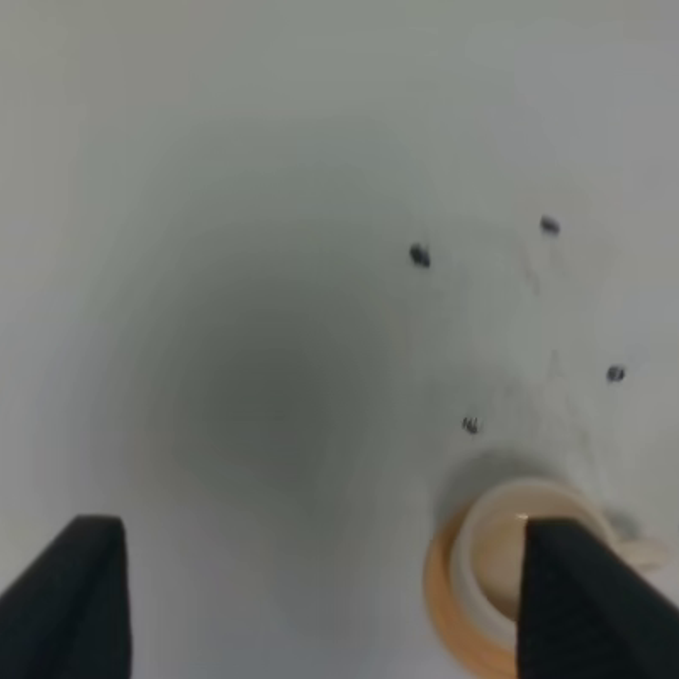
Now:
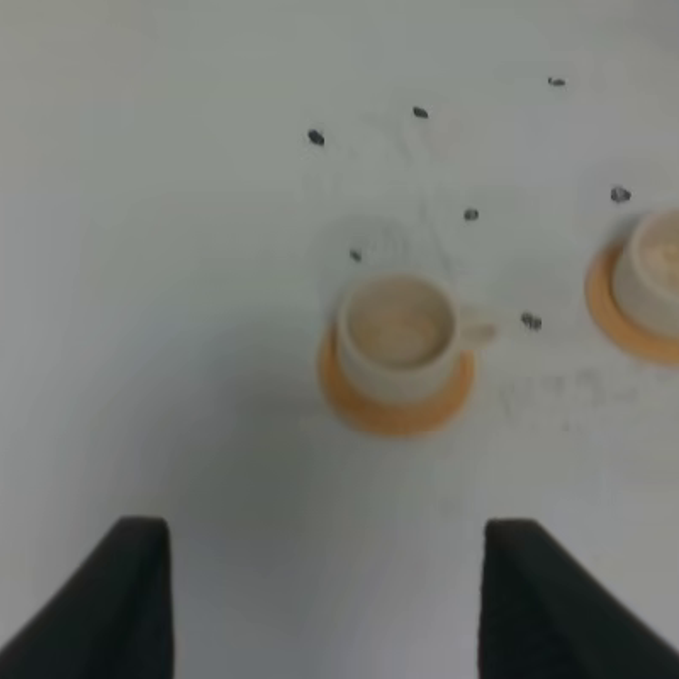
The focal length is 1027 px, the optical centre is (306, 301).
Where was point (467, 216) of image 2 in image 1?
[611, 375]
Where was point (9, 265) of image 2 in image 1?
[42, 419]
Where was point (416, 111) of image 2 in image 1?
[545, 222]
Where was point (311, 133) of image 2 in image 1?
[414, 249]
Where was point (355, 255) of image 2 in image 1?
[469, 425]
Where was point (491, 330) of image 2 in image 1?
[644, 540]
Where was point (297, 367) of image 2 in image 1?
[397, 580]
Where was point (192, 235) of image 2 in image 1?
[267, 386]
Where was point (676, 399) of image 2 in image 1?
out of view
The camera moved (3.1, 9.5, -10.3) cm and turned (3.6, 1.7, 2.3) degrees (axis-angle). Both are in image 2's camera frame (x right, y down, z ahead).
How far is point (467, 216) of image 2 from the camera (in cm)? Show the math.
In image 1: (611, 375)
Lens distortion: small
Corrected for the turn = (611, 375) rotated by (-3.6, -1.7, -2.3) degrees = (584, 428)
Disparity in y = 428 - 216 = 212 px
Pixels from centre = 428 - 301 = 127 px
Depth = (focal length * move down - pixels from centre * move ahead) / disparity = (1027 * 9.5 - 127 * (-10.3)) / 212 = (9756.5 - (-1308.1)) / 212 = 11064.6 / 212 = 52.2 cm
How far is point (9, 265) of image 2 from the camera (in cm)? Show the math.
In image 1: (42, 419)
Lens distortion: small
Corrected for the turn = (42, 419) rotated by (-3.6, -1.7, -2.3) degrees = (13, 498)
Disparity in y = 498 - 265 = 233 px
Pixels from centre = 498 - 301 = 197 px
Depth = (focal length * move down - pixels from centre * move ahead) / disparity = (1027 * 9.5 - 197 * (-10.3)) / 233 = (9756.5 - (-2029.1)) / 233 = 11785.6 / 233 = 50.6 cm
